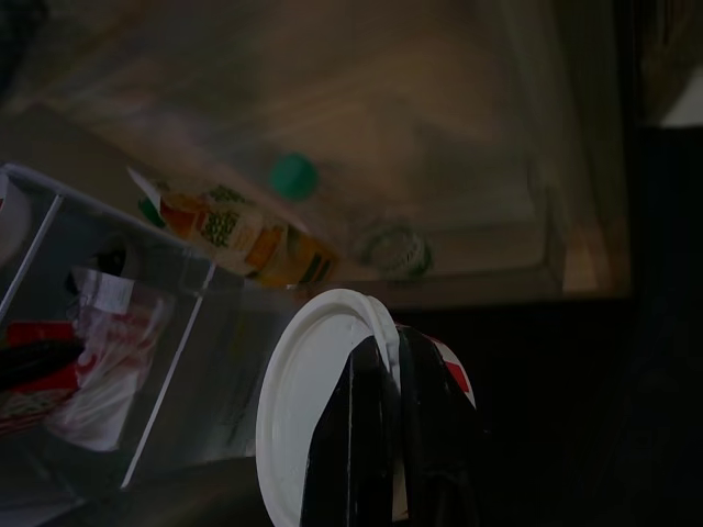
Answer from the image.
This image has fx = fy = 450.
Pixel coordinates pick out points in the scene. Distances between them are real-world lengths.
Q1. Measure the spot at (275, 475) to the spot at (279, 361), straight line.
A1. 1.5 inches

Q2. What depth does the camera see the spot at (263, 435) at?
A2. 5.9 inches

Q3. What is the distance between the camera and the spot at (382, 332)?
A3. 4.0 inches

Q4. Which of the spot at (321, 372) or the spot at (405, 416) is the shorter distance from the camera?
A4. the spot at (405, 416)

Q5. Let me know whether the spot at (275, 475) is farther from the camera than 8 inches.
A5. no

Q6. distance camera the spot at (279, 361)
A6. 6.3 inches

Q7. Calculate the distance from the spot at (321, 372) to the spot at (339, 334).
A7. 0.6 inches

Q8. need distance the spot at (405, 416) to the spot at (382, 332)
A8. 1.0 inches

